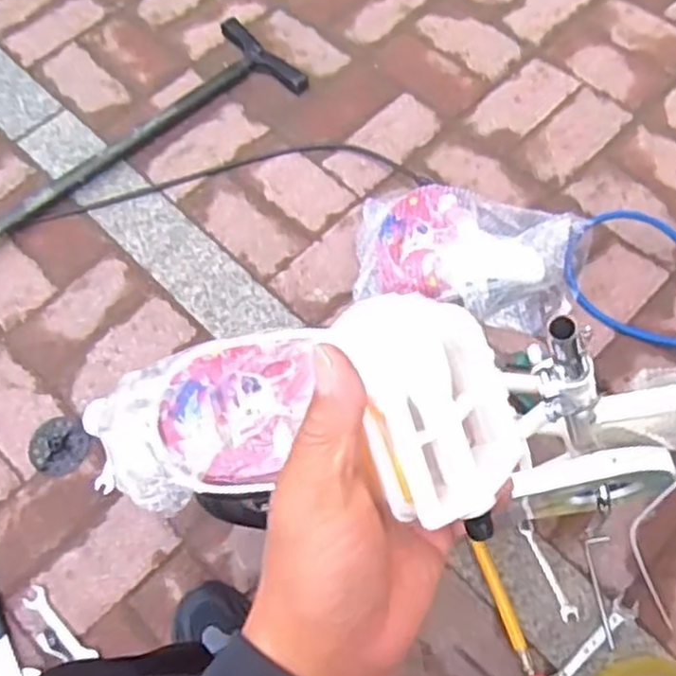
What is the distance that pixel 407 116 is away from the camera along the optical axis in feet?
3.821

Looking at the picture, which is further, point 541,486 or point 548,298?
point 548,298

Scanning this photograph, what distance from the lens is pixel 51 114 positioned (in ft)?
4.074

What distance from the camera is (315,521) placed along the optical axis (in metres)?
0.281

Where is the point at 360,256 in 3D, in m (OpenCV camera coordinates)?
(0.031, -0.114, 1.029)

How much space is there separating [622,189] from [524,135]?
173 mm

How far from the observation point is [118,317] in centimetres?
106.0

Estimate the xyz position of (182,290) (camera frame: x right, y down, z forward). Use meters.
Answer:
(-0.225, -0.069, 1.067)

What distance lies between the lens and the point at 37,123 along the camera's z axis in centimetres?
123.4

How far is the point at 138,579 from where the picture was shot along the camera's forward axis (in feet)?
2.935

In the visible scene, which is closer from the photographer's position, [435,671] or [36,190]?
[435,671]

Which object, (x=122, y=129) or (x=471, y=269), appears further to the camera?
(x=122, y=129)

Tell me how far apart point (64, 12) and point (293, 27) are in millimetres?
442

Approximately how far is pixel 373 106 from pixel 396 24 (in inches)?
7.71

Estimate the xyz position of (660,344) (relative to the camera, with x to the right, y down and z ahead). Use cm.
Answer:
(42.2, 0.8, 96.2)

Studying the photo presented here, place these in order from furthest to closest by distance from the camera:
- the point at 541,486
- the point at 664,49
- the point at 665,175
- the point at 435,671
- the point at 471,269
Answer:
the point at 664,49 → the point at 665,175 → the point at 471,269 → the point at 435,671 → the point at 541,486

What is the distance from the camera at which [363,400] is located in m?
0.285

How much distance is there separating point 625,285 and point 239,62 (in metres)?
0.732

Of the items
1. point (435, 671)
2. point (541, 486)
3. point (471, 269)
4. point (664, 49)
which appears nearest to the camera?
point (541, 486)

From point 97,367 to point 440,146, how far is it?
0.607 metres

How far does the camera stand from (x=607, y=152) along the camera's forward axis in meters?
1.114

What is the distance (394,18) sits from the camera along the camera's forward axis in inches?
50.82

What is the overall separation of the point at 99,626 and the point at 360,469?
2.318 ft
